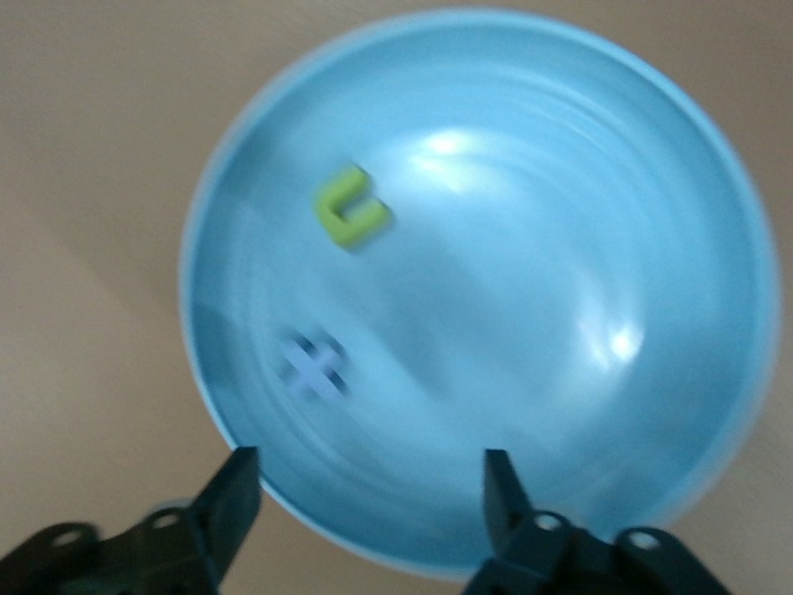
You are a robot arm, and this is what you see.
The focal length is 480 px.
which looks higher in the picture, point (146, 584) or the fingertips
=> The fingertips
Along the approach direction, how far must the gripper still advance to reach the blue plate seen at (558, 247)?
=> 0.016 m
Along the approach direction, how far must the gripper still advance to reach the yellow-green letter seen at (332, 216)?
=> 0.021 m
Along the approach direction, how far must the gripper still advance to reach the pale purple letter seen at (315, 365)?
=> 0.035 m
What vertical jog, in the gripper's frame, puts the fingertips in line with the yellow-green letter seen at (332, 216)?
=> Up: 0.093 m
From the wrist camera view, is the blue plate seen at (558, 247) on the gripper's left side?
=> No
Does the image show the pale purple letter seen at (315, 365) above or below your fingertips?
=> Above
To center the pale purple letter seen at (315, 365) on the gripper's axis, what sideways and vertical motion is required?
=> Left: 0.024 m, up: 0.034 m
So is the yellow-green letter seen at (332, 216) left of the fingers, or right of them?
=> Left
